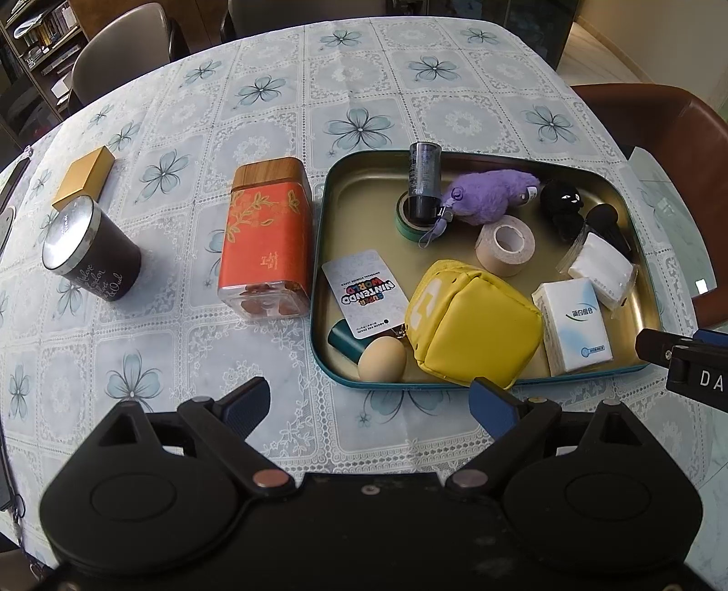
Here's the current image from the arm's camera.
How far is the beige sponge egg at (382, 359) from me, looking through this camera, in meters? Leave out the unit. 0.230
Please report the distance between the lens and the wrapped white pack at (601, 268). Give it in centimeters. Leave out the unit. 25.9
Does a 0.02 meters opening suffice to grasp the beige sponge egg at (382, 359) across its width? No
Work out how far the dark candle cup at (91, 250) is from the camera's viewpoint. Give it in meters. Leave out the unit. 0.229
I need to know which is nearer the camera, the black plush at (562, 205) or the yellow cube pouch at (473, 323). yellow cube pouch
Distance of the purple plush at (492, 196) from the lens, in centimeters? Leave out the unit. 26.2
